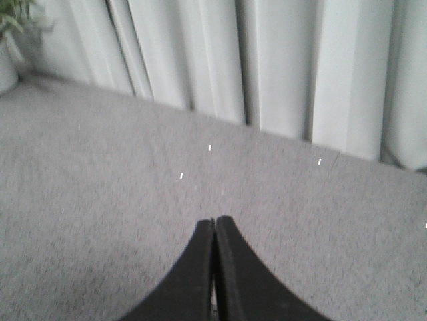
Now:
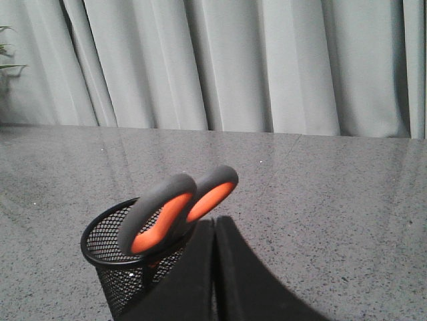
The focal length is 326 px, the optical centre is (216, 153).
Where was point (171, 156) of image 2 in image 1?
[208, 162]
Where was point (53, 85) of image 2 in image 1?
[87, 47]
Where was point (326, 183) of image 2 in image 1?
[357, 238]
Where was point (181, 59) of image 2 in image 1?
[224, 53]
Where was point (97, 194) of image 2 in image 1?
[143, 207]
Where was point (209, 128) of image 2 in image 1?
[246, 121]
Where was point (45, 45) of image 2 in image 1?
[78, 6]
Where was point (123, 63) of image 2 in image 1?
[162, 44]
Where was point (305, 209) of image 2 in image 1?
[334, 273]
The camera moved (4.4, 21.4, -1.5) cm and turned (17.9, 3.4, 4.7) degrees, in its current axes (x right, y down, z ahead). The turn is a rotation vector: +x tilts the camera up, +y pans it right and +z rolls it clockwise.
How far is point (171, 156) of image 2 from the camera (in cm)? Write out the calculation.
In image 1: (208, 162)
Lens distortion: small
Corrected for the turn = (208, 162) rotated by (-17.9, -3.4, -4.7) degrees = (193, 270)
Shift in y = 270 - 156 = 114 px
Pixels from centre = 270 - 153 = 117 px
Depth = (focal length · move down - pixels from centre · move ahead) / shift = (326 · 21.4 - 117 · (-1.5)) / 114 = (6976.4 - (-175.5)) / 114 = 7151.9 / 114 = 62.7 cm
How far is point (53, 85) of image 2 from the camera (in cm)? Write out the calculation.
In image 1: (87, 47)
Lens distortion: small
Corrected for the turn = (87, 47) rotated by (-17.9, -3.4, -4.7) degrees = (66, 162)
Shift in y = 162 - 85 = 77 px
Pixels from centre = 162 - 153 = 9 px
Depth = (focal length · move down - pixels from centre · move ahead) / shift = (326 · 21.4 - 9 · (-1.5)) / 77 = (6976.4 - (-13.5)) / 77 = 6989.9 / 77 = 90.8 cm
